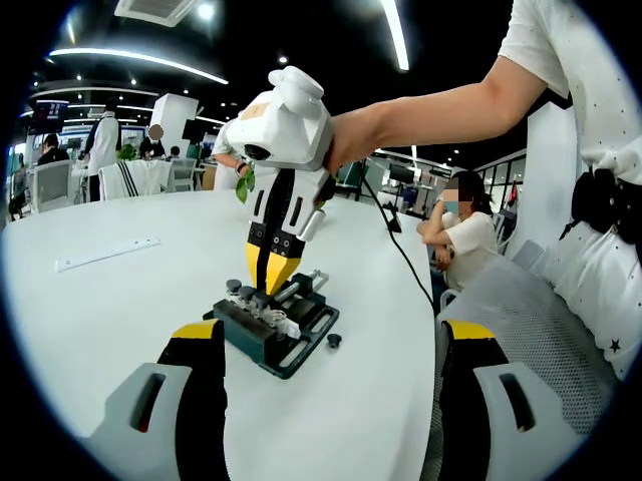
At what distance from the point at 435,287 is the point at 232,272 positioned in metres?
0.938

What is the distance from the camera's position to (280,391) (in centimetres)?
16.8

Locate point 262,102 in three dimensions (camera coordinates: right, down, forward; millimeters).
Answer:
(-51, -100, 133)

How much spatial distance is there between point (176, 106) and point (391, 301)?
6.464 meters

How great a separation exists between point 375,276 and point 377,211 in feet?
3.525

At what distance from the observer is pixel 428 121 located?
186 mm

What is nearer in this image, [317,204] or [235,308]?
[317,204]

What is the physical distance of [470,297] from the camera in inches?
11.55

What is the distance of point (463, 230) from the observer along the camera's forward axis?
2.721ft

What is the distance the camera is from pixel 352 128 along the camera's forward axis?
0.187 metres

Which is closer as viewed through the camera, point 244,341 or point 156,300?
point 244,341

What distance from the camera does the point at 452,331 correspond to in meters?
0.081

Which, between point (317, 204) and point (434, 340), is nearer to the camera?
point (317, 204)

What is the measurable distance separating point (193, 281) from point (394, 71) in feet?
12.006

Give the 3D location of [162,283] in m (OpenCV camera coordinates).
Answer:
(-0.281, 0.081, 0.267)

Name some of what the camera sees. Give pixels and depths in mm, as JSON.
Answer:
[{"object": "vise", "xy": [276, 332], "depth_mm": 201}, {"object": "loose stopper", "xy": [333, 342], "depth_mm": 244}, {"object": "table", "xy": [391, 301], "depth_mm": 389}]

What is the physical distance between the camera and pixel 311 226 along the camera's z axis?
189mm

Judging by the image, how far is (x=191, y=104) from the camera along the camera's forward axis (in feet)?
13.582
